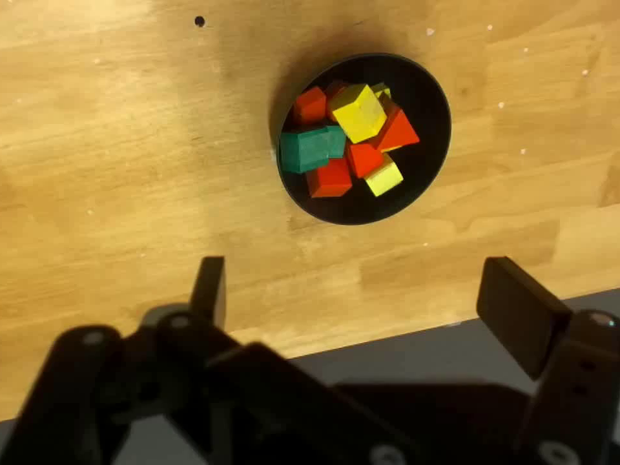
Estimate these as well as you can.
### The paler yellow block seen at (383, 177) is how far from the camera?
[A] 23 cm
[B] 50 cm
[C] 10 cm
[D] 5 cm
[B]

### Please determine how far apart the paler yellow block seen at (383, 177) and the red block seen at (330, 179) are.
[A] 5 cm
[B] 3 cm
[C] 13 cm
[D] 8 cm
[A]

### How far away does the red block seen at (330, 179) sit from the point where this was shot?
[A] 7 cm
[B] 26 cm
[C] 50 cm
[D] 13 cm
[C]

